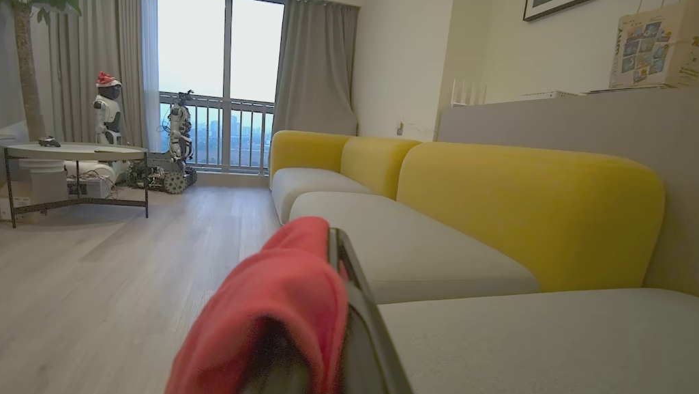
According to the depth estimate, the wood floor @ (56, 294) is 4 feet from the camera.
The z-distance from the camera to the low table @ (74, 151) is 6 feet.
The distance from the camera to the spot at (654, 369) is 2 feet.
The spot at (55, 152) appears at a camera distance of 6 feet.
